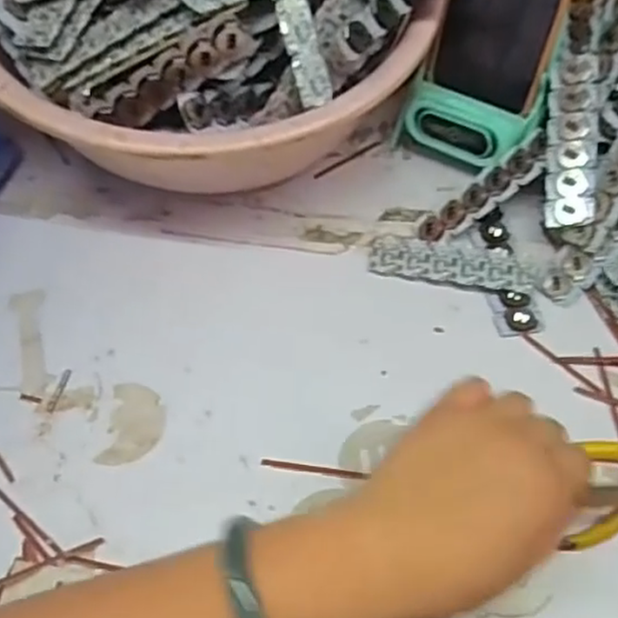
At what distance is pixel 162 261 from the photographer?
49.0 centimetres

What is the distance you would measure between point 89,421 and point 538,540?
0.278m

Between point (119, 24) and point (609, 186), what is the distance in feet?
1.036

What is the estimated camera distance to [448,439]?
291 millimetres

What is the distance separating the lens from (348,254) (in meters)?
0.483

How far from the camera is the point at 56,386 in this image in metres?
0.442

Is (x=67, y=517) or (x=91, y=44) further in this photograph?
(x=91, y=44)

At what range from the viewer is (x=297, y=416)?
417 millimetres

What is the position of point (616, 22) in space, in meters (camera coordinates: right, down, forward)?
(0.197, -0.181, 0.456)

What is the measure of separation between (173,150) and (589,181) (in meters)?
0.259

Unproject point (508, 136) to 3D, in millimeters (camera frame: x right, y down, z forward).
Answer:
(136, -116, 481)

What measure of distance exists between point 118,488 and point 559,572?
25.3cm

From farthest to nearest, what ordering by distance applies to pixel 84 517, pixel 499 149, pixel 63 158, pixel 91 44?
1. pixel 63 158
2. pixel 499 149
3. pixel 91 44
4. pixel 84 517

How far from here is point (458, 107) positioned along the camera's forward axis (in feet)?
1.627

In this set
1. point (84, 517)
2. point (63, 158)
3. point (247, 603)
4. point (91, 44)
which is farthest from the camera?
point (63, 158)

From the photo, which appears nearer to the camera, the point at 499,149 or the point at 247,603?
the point at 247,603

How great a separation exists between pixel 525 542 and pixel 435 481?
4.3 centimetres

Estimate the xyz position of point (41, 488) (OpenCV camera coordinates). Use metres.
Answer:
(-0.158, 0.106, 0.401)

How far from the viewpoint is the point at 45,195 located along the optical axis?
1.766 ft

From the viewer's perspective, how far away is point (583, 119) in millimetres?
456

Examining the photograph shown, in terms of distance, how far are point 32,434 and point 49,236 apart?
0.516ft

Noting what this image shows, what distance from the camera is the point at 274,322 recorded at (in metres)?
0.458

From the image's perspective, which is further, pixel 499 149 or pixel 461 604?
pixel 499 149
